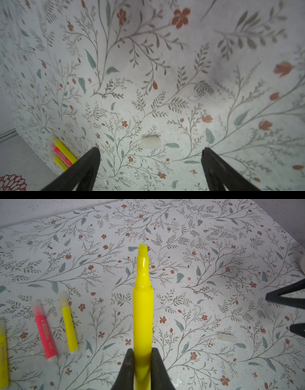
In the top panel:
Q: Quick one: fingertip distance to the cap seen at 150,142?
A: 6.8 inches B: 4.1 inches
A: B
